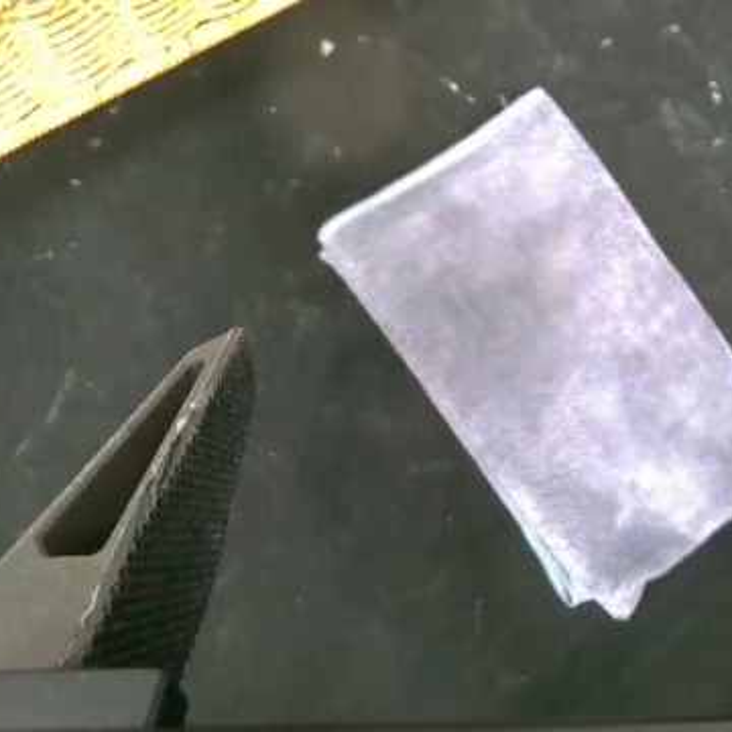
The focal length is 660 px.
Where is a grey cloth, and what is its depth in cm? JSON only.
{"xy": [503, 265], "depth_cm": 25.7}
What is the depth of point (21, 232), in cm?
24.2
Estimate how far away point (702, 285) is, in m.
0.277
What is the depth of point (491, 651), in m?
0.235
